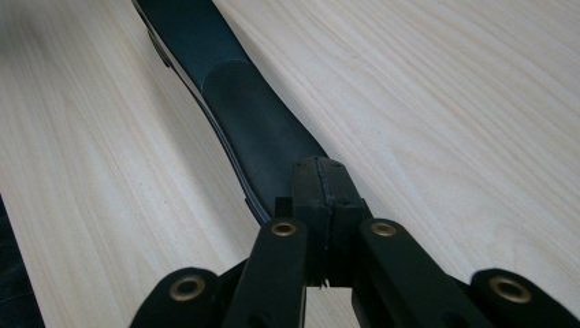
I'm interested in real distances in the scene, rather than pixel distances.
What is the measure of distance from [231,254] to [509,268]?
0.532 feet

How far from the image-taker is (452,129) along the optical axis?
20.0 centimetres

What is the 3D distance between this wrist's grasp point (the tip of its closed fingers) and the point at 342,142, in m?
0.098

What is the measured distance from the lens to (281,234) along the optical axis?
71 mm

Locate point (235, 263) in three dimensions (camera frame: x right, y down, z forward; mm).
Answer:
(-32, 60, 181)

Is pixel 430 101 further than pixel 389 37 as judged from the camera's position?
No

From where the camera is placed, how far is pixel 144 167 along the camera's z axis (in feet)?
0.680

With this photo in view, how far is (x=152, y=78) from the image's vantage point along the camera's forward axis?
23.3cm

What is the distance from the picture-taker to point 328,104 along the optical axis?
0.214 m

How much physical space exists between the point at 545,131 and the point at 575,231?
0.065 meters

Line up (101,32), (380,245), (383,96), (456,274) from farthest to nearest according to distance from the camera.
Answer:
1. (101,32)
2. (383,96)
3. (456,274)
4. (380,245)

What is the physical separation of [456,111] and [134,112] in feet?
0.764

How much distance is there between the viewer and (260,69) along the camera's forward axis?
0.228 metres

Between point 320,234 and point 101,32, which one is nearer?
point 320,234

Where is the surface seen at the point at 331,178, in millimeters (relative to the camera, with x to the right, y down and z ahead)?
(14, 4, 97)

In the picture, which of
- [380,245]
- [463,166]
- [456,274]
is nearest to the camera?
[380,245]

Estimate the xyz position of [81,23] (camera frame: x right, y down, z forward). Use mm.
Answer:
(-182, -124, 258)

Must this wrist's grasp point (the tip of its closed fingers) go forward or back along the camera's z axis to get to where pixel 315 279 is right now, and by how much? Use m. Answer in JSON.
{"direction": "back", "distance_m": 0.031}

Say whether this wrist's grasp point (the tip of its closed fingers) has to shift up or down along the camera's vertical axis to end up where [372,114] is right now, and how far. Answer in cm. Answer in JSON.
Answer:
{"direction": "up", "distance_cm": 4.4}

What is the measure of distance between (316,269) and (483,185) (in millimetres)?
157

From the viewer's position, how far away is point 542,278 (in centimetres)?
16.6

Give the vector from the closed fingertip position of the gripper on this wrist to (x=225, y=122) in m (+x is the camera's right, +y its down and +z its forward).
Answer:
(-0.045, -0.032, 0.054)

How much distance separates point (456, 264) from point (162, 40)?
22.8cm

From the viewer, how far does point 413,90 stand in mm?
212

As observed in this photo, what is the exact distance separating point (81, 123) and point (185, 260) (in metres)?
0.136

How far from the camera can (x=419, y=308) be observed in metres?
0.049

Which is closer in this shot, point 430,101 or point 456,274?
point 456,274
